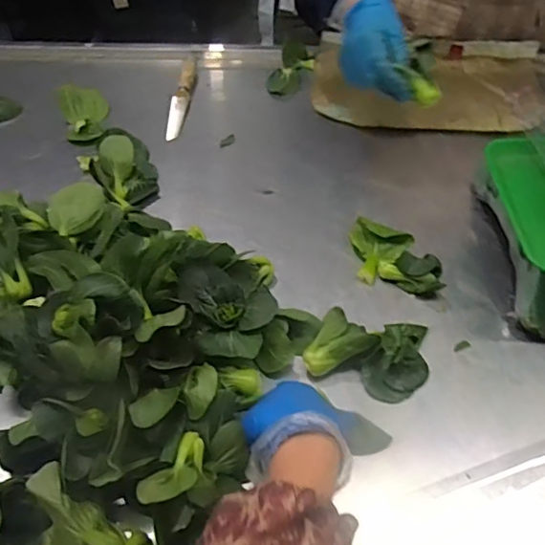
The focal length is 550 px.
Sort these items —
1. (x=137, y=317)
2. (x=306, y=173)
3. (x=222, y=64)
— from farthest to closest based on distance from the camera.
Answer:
1. (x=222, y=64)
2. (x=306, y=173)
3. (x=137, y=317)

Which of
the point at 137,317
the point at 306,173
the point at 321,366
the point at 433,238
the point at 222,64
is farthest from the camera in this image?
the point at 222,64

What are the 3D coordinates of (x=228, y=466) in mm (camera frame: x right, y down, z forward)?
(-40, 180, 516)

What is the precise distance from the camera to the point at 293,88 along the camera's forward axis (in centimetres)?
93.3

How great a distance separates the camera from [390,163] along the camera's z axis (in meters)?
0.84

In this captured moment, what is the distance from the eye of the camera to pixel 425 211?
773 mm

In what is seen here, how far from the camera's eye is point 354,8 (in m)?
0.75

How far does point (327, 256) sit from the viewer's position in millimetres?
722

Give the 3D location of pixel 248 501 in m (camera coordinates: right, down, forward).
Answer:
(-0.017, 0.158, 0.382)

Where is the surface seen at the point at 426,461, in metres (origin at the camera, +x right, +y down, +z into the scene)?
(0.154, 0.188, 0.552)

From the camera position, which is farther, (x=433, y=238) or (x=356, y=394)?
(x=433, y=238)

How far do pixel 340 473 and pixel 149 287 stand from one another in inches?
10.53

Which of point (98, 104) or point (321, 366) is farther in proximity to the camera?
point (98, 104)

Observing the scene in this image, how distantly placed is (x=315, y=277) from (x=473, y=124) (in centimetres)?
40.8

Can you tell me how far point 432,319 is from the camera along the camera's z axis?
0.65m

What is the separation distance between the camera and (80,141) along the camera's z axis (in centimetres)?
86.0

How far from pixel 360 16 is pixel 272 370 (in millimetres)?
487

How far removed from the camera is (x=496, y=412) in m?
0.59

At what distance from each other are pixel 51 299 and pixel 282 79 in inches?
22.84

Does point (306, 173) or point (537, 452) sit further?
point (306, 173)

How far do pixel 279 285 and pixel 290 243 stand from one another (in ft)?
0.25

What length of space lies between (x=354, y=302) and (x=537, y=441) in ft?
0.79

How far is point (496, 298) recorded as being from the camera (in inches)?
26.67
